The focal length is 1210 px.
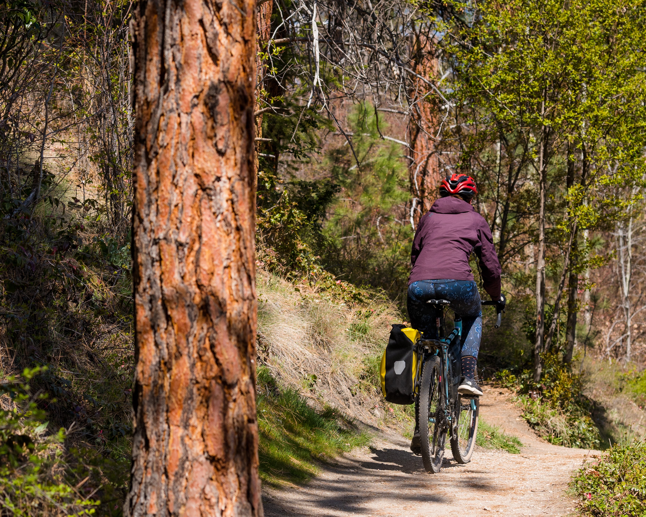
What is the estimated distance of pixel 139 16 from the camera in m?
4.66

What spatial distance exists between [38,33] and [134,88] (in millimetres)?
6602

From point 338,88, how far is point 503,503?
42.8ft

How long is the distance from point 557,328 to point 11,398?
17.5 meters

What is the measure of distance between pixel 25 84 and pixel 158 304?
6030mm

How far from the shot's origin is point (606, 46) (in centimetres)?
1925

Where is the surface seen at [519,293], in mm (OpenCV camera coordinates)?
(4614, 810, 28375)

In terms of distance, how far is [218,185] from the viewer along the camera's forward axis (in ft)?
14.8

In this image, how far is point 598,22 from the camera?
61.3ft

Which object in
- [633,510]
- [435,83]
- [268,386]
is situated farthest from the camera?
[435,83]

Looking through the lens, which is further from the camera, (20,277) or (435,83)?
(435,83)

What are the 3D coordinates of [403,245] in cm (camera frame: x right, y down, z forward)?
(203, -33, 3072)

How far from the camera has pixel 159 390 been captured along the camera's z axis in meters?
4.48

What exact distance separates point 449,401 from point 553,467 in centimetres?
108

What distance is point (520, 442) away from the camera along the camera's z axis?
643 inches

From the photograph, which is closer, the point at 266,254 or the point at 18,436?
the point at 18,436

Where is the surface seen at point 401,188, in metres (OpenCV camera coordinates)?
(2.22, -1.99, 34.37)

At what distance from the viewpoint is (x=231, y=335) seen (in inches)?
177

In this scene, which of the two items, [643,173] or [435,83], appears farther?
[435,83]

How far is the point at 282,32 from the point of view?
2000cm

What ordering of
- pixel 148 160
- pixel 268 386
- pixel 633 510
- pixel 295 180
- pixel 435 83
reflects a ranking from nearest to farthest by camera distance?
pixel 148 160
pixel 633 510
pixel 268 386
pixel 435 83
pixel 295 180

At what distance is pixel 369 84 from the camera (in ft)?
57.7

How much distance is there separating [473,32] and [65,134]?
8.89 meters
